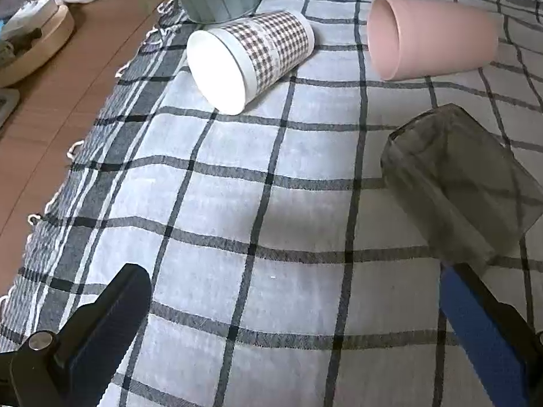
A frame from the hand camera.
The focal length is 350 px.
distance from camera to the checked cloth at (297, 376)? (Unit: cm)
Approximately 17.0 cm.
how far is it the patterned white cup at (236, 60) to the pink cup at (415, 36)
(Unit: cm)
Approximately 13.6 cm.
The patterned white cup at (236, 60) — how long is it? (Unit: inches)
Approximately 4.2 in.
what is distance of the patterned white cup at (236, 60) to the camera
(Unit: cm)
Approximately 24.3 cm.
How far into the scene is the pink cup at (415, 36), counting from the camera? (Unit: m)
Approximately 0.247 m.
